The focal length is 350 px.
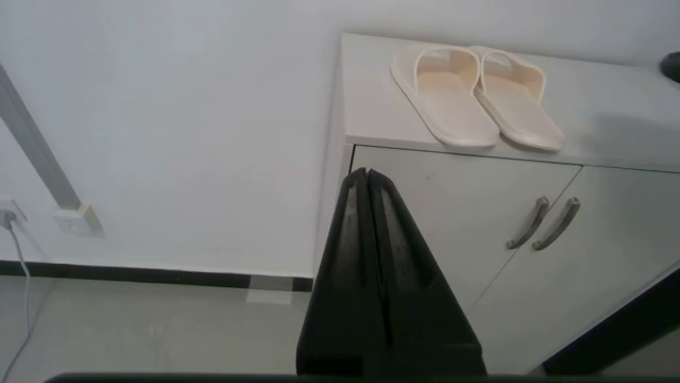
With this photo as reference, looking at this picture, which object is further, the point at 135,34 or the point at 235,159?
the point at 235,159

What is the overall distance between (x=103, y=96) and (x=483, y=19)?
71.6 centimetres

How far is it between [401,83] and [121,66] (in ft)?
1.69

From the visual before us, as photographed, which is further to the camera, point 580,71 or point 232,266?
point 232,266

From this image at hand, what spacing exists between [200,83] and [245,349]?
74.7 cm

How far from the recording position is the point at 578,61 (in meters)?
0.63

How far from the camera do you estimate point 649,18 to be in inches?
24.00

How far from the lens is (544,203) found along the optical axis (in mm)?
440

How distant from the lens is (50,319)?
3.213 feet

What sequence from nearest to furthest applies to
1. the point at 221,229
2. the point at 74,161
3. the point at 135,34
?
the point at 135,34 → the point at 74,161 → the point at 221,229

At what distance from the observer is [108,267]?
40.34 inches

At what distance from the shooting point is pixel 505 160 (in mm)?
396

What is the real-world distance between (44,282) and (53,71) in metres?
0.73

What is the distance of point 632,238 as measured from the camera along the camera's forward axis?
510mm

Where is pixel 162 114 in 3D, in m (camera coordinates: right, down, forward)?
(-0.352, -0.162, 0.695)

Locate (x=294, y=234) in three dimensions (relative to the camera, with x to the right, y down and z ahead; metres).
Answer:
(-0.118, 0.107, 0.951)

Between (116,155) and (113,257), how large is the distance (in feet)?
1.32

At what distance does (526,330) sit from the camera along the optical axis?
71.7 cm

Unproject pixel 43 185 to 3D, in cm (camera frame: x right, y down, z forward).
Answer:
(-69.1, -2.2, 81.0)

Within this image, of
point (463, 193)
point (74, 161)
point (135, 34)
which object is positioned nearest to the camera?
point (463, 193)

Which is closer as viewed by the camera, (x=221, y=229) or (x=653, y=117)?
(x=653, y=117)

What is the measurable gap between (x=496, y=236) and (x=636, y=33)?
49.4cm

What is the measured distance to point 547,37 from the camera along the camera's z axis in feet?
2.04
